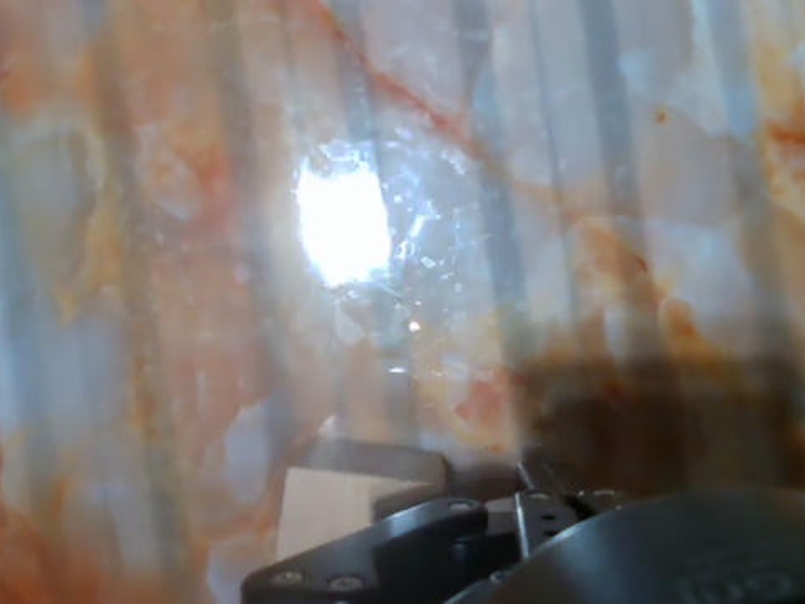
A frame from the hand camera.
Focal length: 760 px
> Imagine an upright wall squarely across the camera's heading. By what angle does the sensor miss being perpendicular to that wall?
3°.
